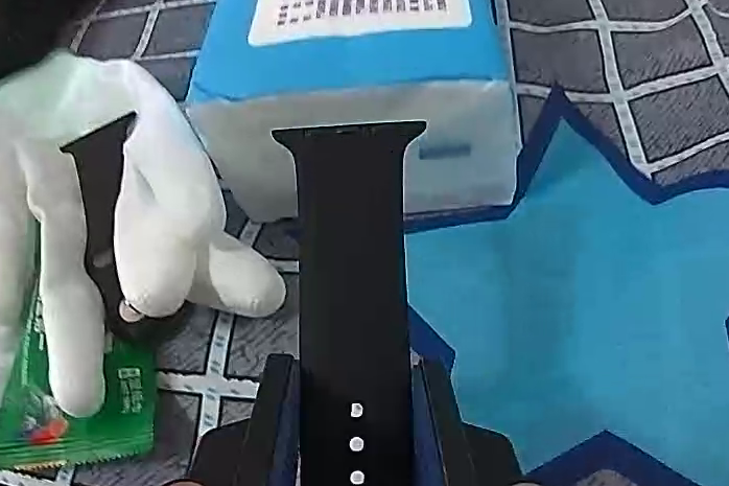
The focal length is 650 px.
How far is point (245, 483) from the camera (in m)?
0.082
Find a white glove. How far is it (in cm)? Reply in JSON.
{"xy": [177, 252], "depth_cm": 16.8}
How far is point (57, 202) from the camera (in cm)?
20.6
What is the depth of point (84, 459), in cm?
15.8
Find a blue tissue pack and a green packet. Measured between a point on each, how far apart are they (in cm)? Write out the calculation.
Blue tissue pack: pixel (351, 12), depth ≈ 18.0 cm
Green packet: pixel (31, 432), depth ≈ 16.3 cm
Gap in the image plane ≈ 15.3 cm
Depth gap = 18.0 - 16.3 = 1.7 cm
Straight-line distance = sqrt(gap in the image plane^2 + depth gap^2) = sqrt(15.3^2 + 1.7^2) = 15.4 cm
